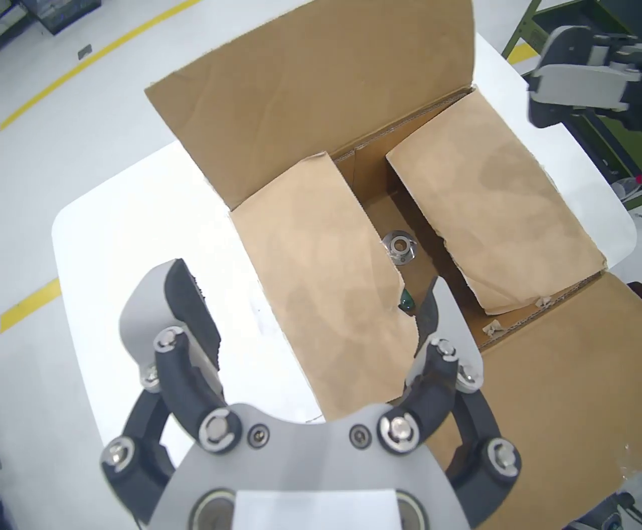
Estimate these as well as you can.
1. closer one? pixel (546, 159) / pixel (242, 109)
pixel (242, 109)
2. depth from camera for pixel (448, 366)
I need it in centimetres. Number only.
7.9
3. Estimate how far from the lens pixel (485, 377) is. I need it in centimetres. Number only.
19.1
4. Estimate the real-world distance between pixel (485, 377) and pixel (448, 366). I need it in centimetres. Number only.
16.0
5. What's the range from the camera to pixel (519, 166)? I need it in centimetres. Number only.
23.6
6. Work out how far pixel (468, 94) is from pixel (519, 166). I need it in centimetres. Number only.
10.4
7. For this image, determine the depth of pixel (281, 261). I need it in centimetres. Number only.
23.9
